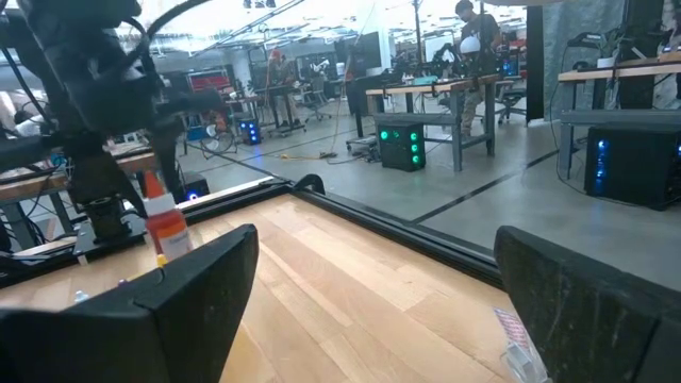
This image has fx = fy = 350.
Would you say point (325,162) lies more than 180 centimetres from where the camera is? yes
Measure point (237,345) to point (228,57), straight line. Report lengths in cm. 502.0 centimetres
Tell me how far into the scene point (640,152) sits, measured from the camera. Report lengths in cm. 211.3 centimetres
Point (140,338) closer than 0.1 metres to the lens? yes
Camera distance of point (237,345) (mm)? 352 millimetres
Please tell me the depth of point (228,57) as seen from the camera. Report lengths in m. 4.720 metres
